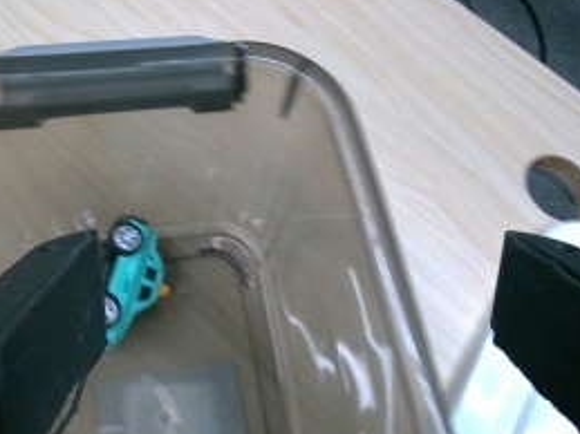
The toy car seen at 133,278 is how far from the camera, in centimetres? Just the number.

22.2

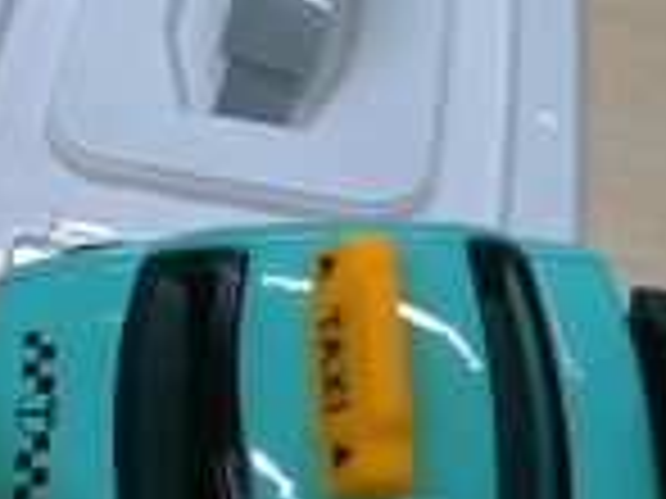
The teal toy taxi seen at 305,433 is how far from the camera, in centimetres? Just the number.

7.7

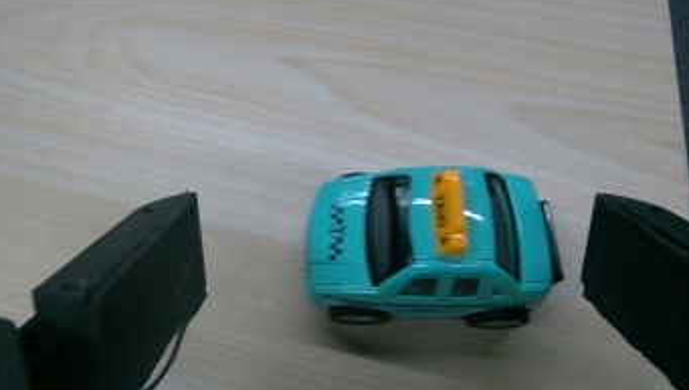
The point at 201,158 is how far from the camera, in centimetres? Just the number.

15.0

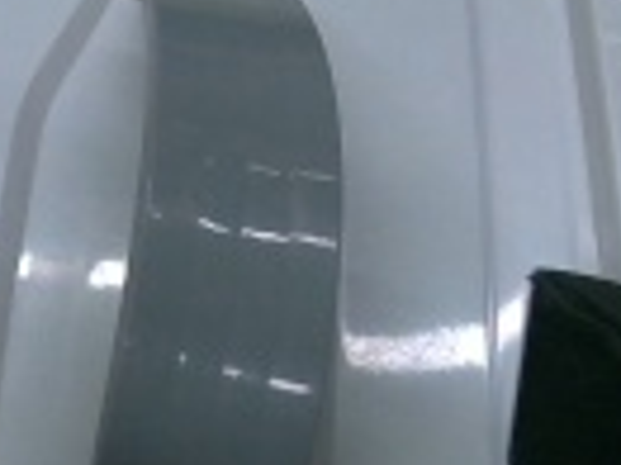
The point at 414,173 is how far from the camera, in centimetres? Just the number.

17.4

